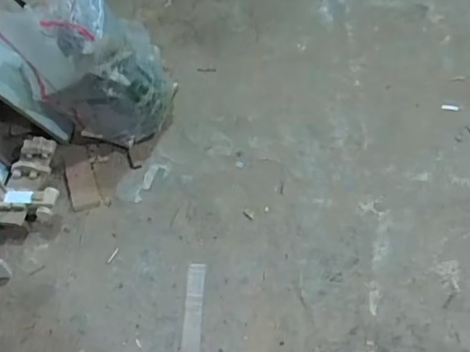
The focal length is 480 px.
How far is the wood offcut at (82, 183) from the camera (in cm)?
162.2
